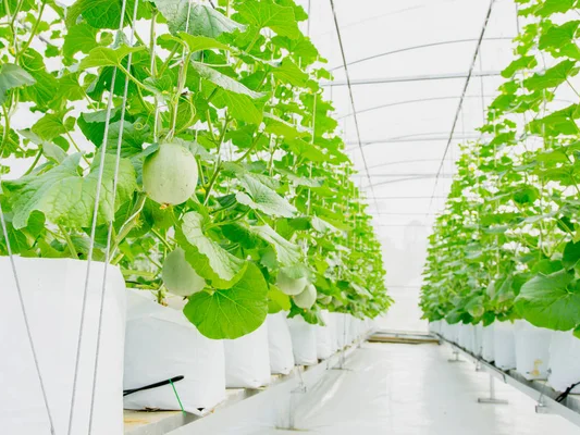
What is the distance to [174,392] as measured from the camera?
1.15 meters

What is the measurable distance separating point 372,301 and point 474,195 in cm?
260

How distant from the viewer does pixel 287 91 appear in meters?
1.92

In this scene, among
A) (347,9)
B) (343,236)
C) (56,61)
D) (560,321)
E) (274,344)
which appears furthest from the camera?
(347,9)

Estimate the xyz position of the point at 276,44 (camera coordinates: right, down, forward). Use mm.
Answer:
(-36, -473, 1509)

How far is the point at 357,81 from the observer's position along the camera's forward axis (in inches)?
281

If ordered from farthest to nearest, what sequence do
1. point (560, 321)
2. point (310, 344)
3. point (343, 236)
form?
point (343, 236), point (310, 344), point (560, 321)

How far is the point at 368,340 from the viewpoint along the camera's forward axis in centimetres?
1215

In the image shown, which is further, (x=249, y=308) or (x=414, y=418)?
(x=414, y=418)

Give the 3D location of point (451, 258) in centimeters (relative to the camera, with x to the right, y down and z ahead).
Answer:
(170, 43, 590)

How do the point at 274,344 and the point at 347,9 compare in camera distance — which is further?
the point at 347,9

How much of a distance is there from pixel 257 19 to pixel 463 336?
482cm

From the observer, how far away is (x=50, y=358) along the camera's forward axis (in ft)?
2.26

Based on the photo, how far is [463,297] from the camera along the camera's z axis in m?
4.33

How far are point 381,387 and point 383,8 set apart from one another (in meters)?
4.05

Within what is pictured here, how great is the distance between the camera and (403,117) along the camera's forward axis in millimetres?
9162

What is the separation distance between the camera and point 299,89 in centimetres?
212

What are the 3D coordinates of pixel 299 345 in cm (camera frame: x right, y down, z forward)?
(5, 62, 268)

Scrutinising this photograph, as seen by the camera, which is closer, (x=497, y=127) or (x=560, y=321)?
(x=560, y=321)

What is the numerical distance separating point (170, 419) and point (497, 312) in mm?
2523

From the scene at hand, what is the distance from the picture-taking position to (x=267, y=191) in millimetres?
1140

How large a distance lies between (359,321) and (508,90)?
485 cm

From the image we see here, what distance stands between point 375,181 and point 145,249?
11.5 m
